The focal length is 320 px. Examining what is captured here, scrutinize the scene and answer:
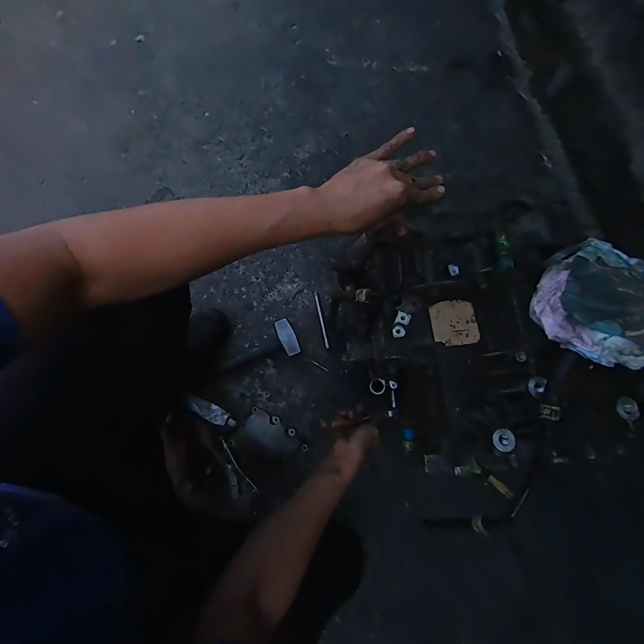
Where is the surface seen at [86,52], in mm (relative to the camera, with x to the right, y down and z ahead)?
(-755, -867, 1043)

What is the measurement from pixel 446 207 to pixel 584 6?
51.07 inches

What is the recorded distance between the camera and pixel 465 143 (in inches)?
33.08

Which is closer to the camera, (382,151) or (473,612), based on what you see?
(382,151)

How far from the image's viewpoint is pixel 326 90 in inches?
38.94

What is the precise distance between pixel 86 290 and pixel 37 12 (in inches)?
59.54

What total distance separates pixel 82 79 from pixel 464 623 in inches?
68.05

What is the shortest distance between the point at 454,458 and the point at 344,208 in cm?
38.3

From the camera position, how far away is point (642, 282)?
37.5cm

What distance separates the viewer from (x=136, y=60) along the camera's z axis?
1.03 meters

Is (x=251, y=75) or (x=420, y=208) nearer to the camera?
(x=420, y=208)

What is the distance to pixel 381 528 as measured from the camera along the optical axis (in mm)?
757

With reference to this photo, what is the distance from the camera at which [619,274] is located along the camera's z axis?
388mm

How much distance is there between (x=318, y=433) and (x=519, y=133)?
0.99 metres

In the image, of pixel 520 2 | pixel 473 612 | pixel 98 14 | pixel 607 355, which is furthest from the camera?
pixel 520 2

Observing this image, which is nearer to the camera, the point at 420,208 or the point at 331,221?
the point at 331,221

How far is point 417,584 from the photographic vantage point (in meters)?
0.70

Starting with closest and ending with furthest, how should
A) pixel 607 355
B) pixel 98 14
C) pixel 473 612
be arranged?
pixel 607 355 < pixel 473 612 < pixel 98 14

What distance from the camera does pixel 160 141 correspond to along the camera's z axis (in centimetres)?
95.4

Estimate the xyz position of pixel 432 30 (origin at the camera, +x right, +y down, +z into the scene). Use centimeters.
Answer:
(35.3, -92.9, 103.4)

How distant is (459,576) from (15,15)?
2.08 m

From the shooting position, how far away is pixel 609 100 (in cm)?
99.8

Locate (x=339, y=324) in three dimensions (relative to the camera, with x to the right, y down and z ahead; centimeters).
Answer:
(4.1, 0.7, 78.9)
